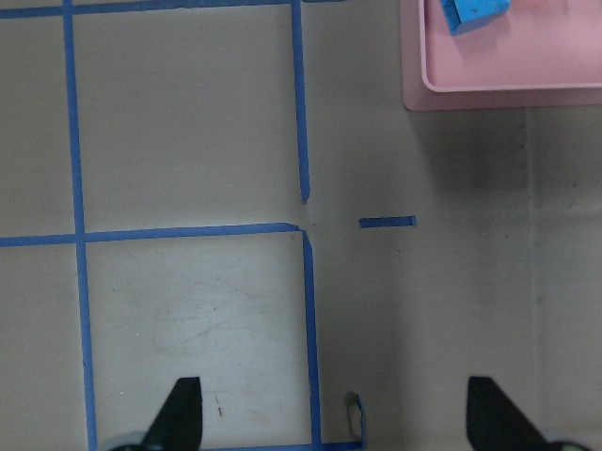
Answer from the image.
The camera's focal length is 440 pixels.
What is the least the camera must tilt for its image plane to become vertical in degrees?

89°

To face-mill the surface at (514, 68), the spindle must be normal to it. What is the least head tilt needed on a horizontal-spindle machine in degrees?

90°

